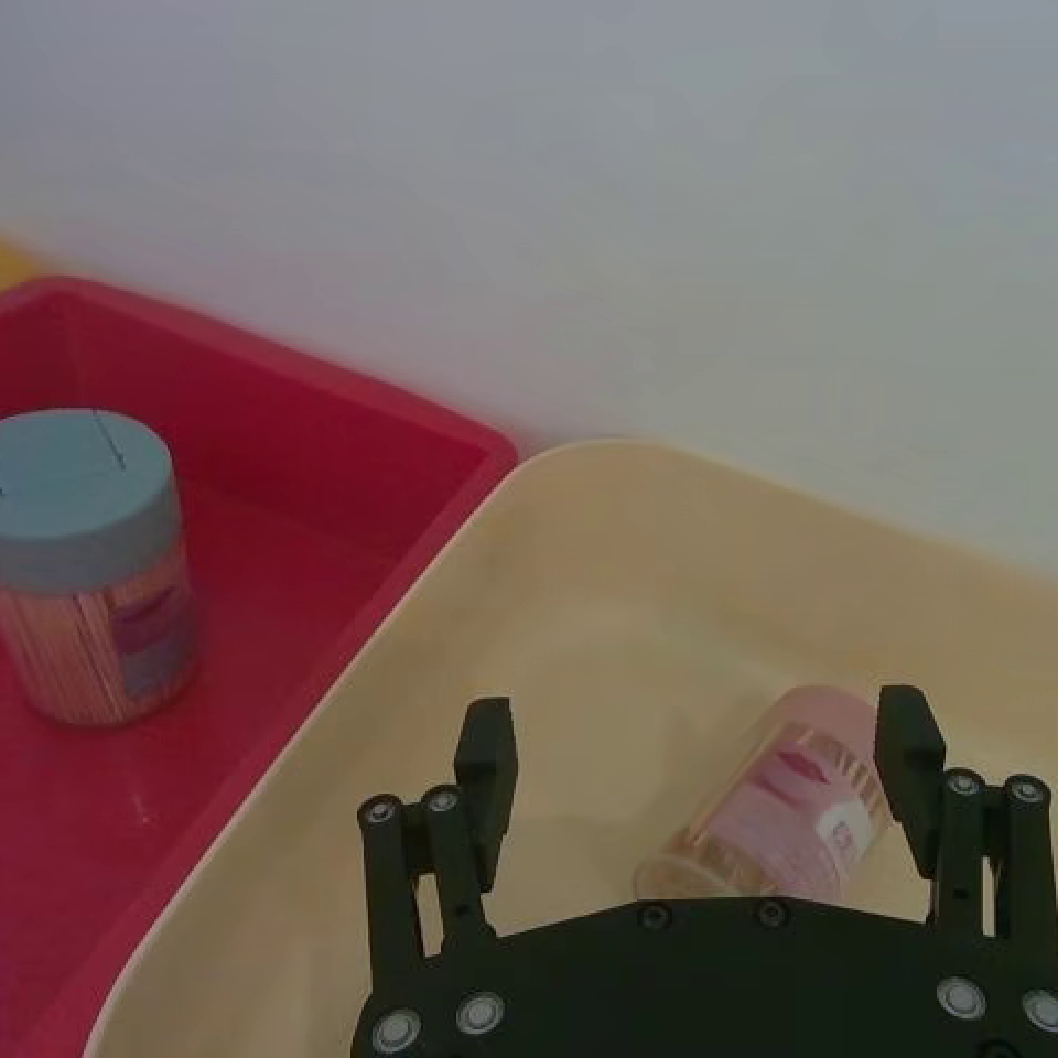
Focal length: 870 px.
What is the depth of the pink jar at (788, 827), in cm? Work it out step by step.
True span ~ 4.1 cm
Edges: (729, 779), (850, 878)
Span in pixels = sqrt((850 - 729)**2 + (878 - 779)**2) = 156 px
Distance from the camera = focal length * true span / span in pixels = 870 * 4.1 / 156 = 22.9 cm
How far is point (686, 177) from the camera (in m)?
0.242
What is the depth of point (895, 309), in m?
0.246
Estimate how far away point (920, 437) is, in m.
0.266
